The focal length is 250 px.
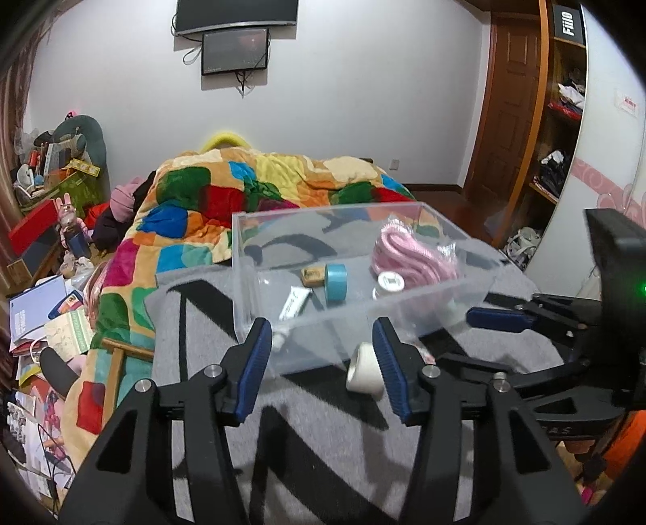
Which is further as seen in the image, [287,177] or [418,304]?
[287,177]

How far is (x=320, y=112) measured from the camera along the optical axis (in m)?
1.471

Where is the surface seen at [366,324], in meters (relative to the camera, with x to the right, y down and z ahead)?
(0.032, 0.046, 0.176)

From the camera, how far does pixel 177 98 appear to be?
1087mm

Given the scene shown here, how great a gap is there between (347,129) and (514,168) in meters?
1.419

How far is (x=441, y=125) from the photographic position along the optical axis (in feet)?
5.805

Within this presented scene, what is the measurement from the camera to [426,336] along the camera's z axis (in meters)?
0.228

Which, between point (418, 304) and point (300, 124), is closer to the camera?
point (418, 304)

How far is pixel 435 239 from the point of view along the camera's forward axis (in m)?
0.311

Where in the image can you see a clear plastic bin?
(404, 311)

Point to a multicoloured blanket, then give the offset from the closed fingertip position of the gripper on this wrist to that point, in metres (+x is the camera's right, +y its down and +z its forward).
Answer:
[259, 194], offset (-0.193, -0.237, 0.582)

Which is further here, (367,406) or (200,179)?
(200,179)

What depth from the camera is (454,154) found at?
2.007 metres

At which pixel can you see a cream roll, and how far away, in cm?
(363, 374), 16.3 cm

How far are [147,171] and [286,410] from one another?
70.02 inches

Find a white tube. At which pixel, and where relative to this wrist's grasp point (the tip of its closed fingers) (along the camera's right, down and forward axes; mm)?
(295, 303), offset (-27, 6, 109)

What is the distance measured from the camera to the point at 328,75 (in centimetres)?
130.2

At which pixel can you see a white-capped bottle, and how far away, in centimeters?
(390, 283), 21.5 centimeters

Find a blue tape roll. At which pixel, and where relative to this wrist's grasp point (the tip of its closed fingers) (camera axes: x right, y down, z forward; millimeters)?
(336, 283), offset (13, -14, 109)

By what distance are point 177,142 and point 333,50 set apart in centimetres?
118.2

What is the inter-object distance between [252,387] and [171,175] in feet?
2.227

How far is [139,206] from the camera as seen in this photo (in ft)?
2.088

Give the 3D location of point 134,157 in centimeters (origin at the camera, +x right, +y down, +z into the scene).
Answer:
(-125.5, -69.4, 118.8)
